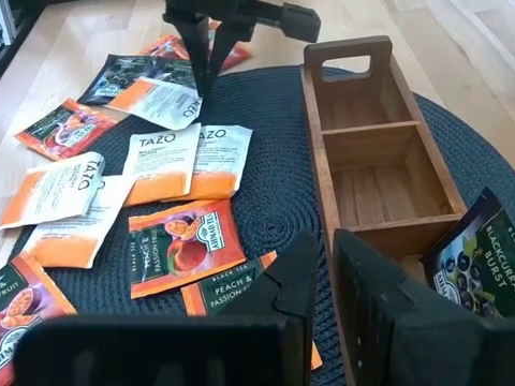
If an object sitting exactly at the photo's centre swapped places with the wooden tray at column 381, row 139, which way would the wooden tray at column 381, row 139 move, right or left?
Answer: left
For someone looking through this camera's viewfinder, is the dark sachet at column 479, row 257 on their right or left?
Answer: right
